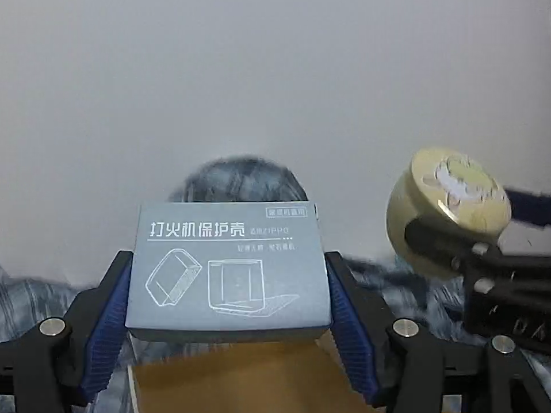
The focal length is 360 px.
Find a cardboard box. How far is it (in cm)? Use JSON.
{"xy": [217, 271], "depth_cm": 10.5}
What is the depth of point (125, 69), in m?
0.48
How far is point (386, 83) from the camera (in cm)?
58.5
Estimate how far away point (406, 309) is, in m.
0.40
